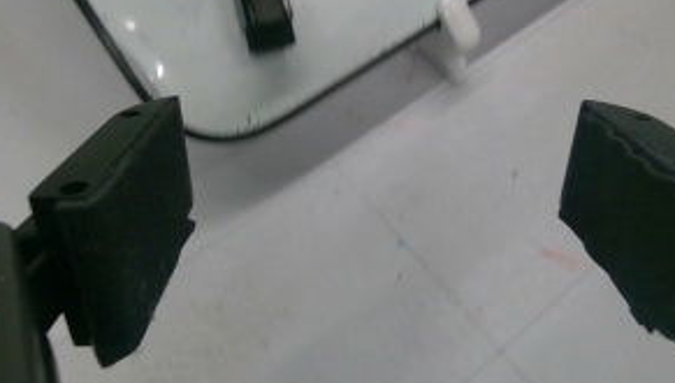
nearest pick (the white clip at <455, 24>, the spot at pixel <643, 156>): spot at pixel <643, 156>
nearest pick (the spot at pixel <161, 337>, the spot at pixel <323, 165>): spot at pixel <161, 337>
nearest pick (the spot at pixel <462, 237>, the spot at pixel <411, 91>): spot at pixel <462, 237>
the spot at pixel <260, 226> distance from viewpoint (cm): 19
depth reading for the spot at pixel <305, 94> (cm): 18
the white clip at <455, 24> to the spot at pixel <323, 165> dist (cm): 8
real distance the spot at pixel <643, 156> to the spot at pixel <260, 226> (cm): 14
